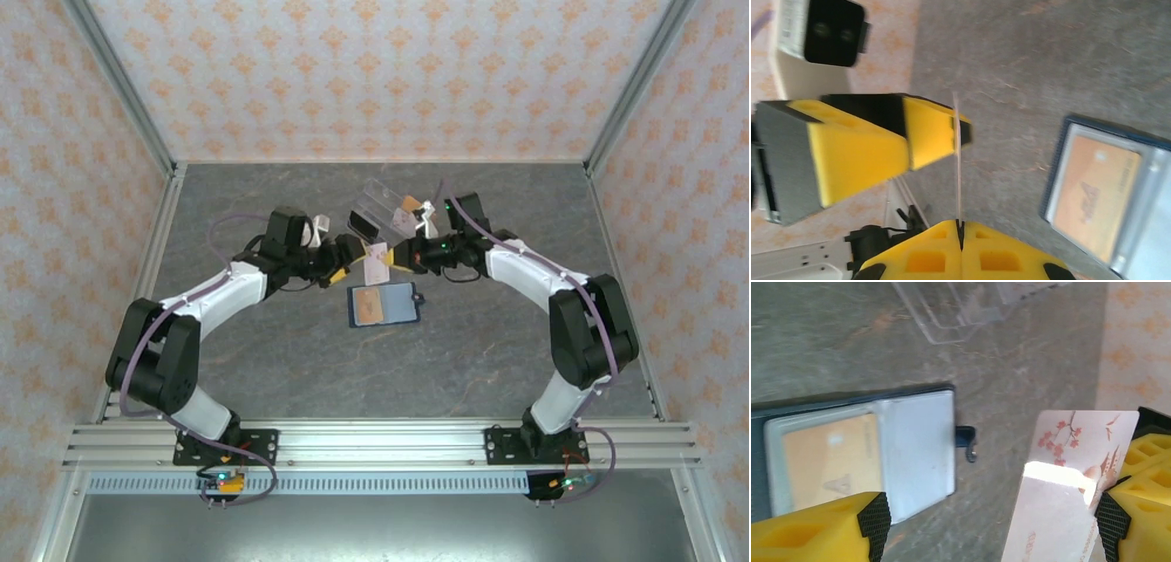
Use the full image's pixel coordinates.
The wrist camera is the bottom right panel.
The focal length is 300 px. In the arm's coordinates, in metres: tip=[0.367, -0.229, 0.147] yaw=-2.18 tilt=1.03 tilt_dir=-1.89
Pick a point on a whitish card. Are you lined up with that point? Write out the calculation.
Whitish card: pixel (1069, 493)
Spot straight below the gripper: (800, 437)
Error right in the picture ≈ 0.032 m
Error up in the picture ≈ -0.008 m
Picture right, in the arm's axes = (cos(yaw), sin(yaw)) = (cos(-2.18), sin(-2.18)) = (-0.572, -0.820)
Picture up, in the arm's axes = (-sin(yaw), cos(yaw)) = (0.820, -0.572)
Move = error right × picture right + error up × picture up = 0.032 × (-0.572, -0.820) + (-0.008) × (0.820, -0.572) = (-0.025, -0.022) m
Target = tip + move = (0.367, -0.229) + (-0.025, -0.022) = (0.342, -0.251) m
Distance to move = √((-0.025)² + (-0.022)²) = 0.033 m
Lined up (within 0.02 m)? 0.033 ≥ 0.02, so no
